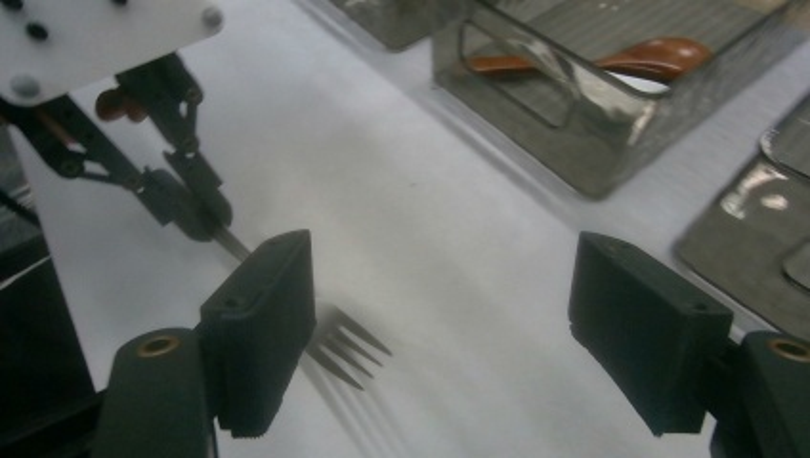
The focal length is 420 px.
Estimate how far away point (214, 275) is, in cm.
22.8
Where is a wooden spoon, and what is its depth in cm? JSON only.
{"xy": [656, 62], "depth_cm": 27.5}
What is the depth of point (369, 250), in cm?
23.0
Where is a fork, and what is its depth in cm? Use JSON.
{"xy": [329, 340], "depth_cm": 20.4}
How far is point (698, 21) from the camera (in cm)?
31.7
